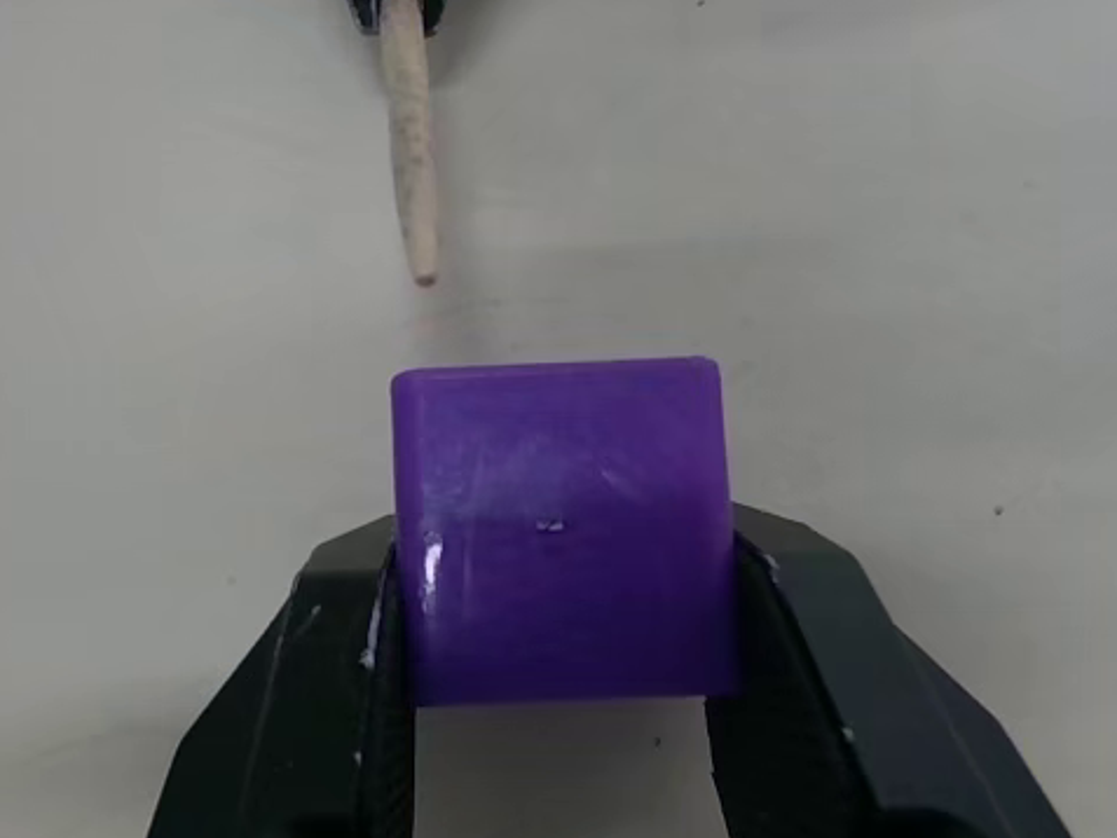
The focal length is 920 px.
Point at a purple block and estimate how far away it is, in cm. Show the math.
Position in the image: (563, 497)
Edge pixels: (398, 538), (731, 525)
Apparent span = sqrt((731 - 398)^2 + (538 - 525)^2) = 333 px
Actual span ≈ 2.9 cm
Distance from the camera = focal length * actual span / apparent span = 920 * 2.9 / 333 = 8.0 cm
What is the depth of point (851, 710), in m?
0.06
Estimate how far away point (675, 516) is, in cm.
7.8
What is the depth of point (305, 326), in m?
0.11
